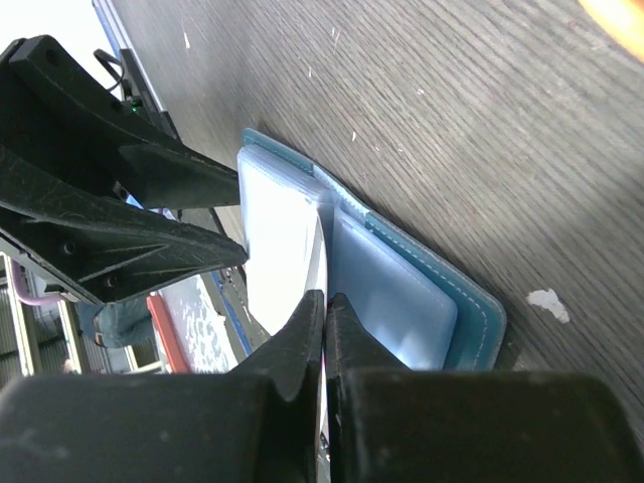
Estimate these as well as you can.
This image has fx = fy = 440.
(1) From where the camera is, is the point at [429, 145] the more distant one compared to the point at [95, 266]? Write 1 for yes and 0 for no.
Solution: 0
(2) I'd like the distance from the camera to the point at [363, 298].
Solution: 153 millimeters or so.
(3) Of the point at [240, 292] and the point at [211, 197], is the latter farther from the camera? Write 1 for yes and 0 for no.
Solution: 0
(4) Give an estimate of the distance between the point at [24, 180] and the point at [95, 266].
Solution: The distance is about 53 millimeters.
